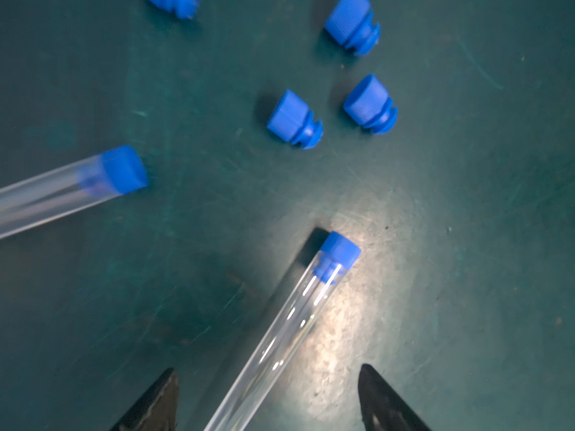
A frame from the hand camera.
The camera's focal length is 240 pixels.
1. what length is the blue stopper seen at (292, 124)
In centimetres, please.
2.2 centimetres
